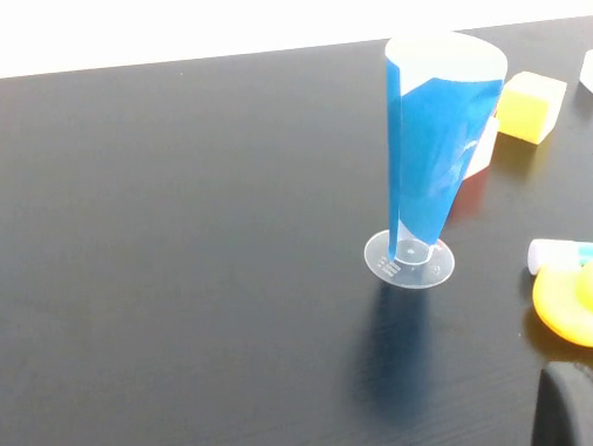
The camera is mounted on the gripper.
Say the depth of point column 583, row 349.
Options: 222mm | 355mm
355mm
Camera distance of point column 140, row 146?
Options: 264mm | 486mm
486mm
Give the depth of point column 545, row 331 relative to the camera.
Options: 89mm | 227mm | 363mm | 142mm
363mm
Point column 169, row 22 or point column 463, row 252: which one is nearer the camera?
Options: point column 463, row 252 | point column 169, row 22
point column 463, row 252
depth of point column 162, row 61
Options: 884mm | 418mm | 287mm | 608mm
608mm
